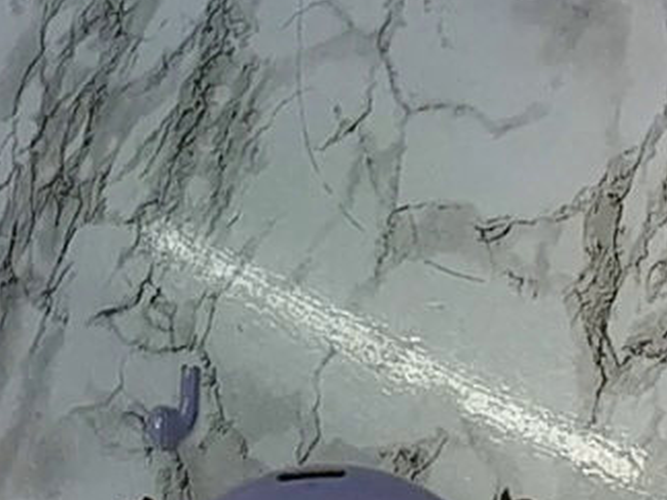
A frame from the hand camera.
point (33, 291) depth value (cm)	27.5
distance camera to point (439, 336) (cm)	24.8
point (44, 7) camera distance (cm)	31.0
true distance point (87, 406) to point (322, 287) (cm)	10.5
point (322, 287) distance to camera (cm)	25.8
